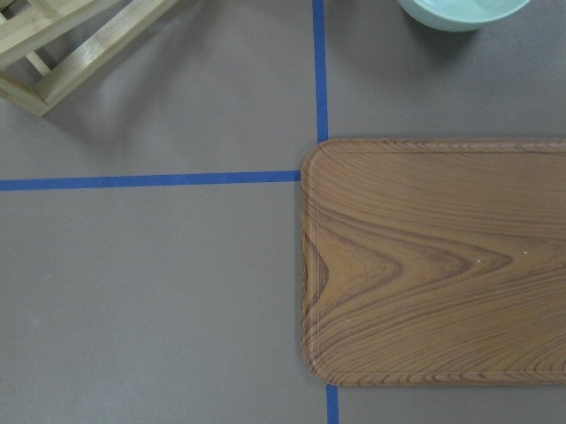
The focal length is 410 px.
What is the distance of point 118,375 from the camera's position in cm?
36.7

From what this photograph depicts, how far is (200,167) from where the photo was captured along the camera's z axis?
1.231 ft

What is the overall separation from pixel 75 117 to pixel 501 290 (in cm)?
41.2

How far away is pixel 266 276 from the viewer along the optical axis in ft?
1.211

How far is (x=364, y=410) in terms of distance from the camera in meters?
0.363

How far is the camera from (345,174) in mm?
362

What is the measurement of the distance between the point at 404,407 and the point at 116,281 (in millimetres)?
280

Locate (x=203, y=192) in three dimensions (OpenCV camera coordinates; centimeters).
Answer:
(-7.2, -2.0, 37.4)

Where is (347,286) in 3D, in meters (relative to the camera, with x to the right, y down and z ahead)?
(0.055, 0.063, 0.358)

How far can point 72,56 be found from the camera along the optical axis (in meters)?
0.363

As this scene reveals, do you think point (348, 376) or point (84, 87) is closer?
point (348, 376)

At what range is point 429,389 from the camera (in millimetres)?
363

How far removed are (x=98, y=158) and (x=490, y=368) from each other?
0.395 m

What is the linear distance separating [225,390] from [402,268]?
7.49 inches

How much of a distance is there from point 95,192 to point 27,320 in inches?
5.13

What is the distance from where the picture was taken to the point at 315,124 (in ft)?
1.234

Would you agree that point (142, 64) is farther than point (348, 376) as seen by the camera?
Yes

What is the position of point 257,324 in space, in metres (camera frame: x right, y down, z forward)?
(-0.023, 0.098, 0.367)

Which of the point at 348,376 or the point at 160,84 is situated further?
the point at 160,84

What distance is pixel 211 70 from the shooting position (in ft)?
1.244

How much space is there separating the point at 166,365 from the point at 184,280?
0.252 feet
